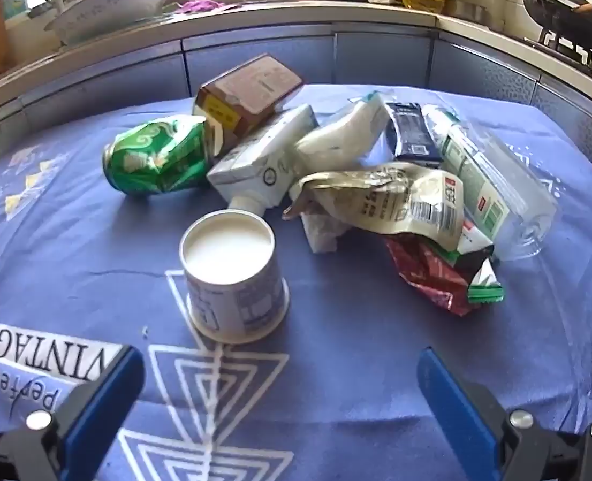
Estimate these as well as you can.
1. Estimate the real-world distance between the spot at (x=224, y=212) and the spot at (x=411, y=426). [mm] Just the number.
167
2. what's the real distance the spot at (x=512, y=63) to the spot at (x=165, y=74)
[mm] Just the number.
864
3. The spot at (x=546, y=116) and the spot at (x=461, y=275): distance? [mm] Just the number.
510
